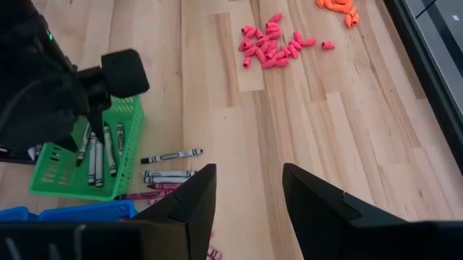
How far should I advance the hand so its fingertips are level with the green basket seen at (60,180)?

about 18.3 centimeters

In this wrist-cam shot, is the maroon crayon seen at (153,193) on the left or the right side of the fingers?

left

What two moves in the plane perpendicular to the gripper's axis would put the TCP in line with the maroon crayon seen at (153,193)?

left by 11.6 centimeters, down by 13.9 centimeters

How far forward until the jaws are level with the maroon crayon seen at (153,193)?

about 17.7 centimeters

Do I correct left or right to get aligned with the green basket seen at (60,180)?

left

